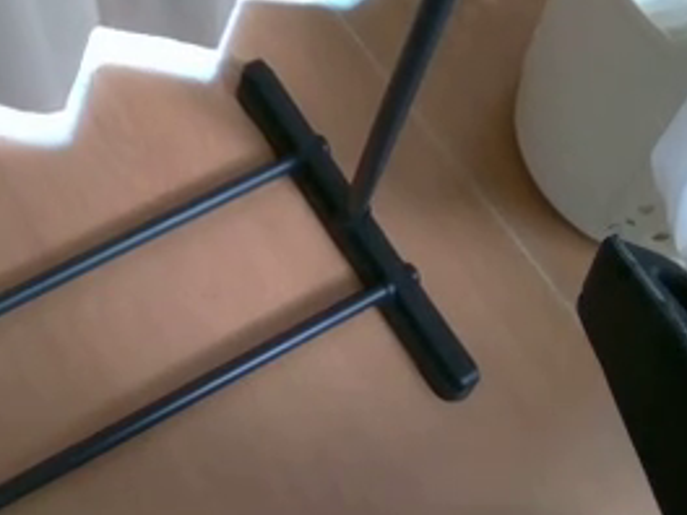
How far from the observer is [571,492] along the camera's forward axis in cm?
79.8

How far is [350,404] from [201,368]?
0.142 metres

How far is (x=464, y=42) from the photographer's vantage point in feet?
3.313

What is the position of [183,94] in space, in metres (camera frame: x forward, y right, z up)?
(0.922, -0.176, 0.176)

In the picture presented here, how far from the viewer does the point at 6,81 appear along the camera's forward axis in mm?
774

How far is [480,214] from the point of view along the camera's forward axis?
2.994ft

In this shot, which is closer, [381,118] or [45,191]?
[381,118]

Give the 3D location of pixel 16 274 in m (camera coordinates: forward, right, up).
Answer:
(0.803, -0.321, -0.015)

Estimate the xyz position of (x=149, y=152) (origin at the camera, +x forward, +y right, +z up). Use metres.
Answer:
(0.884, -0.205, 0.111)

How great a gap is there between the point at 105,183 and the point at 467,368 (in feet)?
1.317

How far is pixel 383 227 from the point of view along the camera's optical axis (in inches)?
34.96

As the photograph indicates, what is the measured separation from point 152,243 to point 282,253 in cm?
13.0

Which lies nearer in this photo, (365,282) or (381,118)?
(381,118)

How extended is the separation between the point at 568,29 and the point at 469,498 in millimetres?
410

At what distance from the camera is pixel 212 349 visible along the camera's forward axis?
2.629 ft

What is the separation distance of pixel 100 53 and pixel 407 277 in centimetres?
40.8

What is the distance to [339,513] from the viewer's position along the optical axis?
2.475 feet

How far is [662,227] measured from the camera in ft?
2.682

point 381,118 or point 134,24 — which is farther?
point 134,24

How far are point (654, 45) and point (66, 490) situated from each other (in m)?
0.587

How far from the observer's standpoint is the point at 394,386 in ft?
2.673
